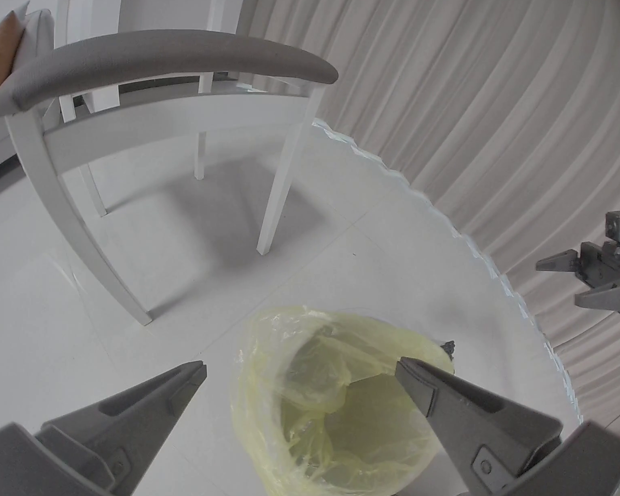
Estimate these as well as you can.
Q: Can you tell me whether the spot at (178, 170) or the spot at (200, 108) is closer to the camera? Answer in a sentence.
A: From the camera's viewpoint, the closer of the spot at (178, 170) and the spot at (200, 108) is the spot at (200, 108).
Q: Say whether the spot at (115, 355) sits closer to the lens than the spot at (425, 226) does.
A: Yep.
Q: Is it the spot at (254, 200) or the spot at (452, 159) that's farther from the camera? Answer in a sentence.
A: Between the spot at (254, 200) and the spot at (452, 159), the one lying at greater depth is the spot at (452, 159).
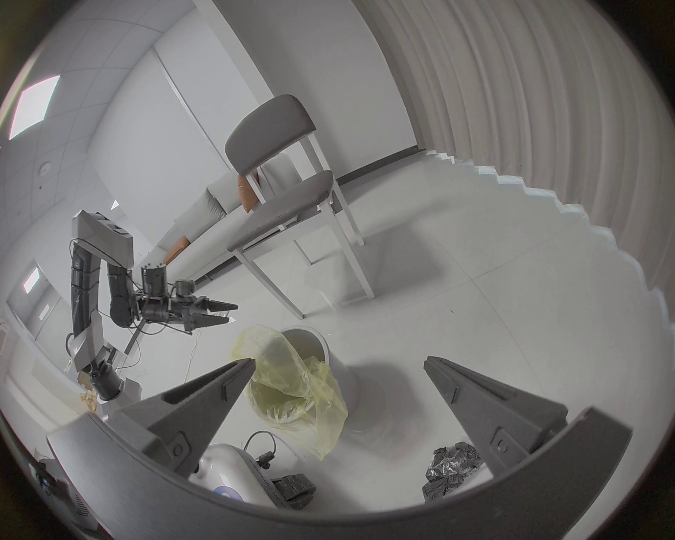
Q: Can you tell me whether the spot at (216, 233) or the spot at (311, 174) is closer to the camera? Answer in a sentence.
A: From the camera's viewpoint, the closer of the spot at (216, 233) and the spot at (311, 174) is the spot at (311, 174).
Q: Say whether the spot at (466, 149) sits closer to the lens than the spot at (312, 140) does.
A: Nope.
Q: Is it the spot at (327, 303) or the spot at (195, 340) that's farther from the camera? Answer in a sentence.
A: Between the spot at (327, 303) and the spot at (195, 340), the one lying at greater depth is the spot at (195, 340).
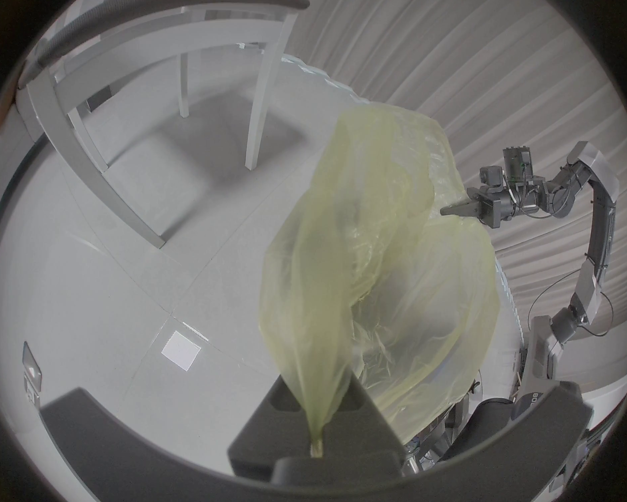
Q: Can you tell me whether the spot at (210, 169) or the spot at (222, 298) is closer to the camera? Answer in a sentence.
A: From the camera's viewpoint, the closer of the spot at (210, 169) and the spot at (222, 298) is the spot at (222, 298).
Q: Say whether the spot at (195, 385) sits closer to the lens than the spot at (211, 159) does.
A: Yep.
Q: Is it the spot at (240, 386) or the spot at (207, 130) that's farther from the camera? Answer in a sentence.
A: Between the spot at (240, 386) and the spot at (207, 130), the one lying at greater depth is the spot at (207, 130).
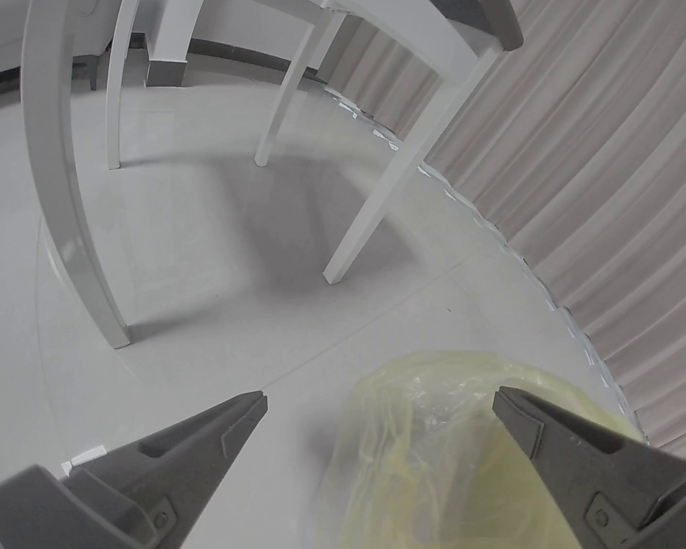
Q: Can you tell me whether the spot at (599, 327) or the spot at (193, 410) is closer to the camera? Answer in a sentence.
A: From the camera's viewpoint, the closer of the spot at (599, 327) and the spot at (193, 410) is the spot at (193, 410).
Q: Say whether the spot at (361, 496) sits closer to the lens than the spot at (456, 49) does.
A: Nope.
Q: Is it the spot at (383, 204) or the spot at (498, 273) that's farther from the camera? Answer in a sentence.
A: Between the spot at (383, 204) and the spot at (498, 273), the one lying at greater depth is the spot at (498, 273).
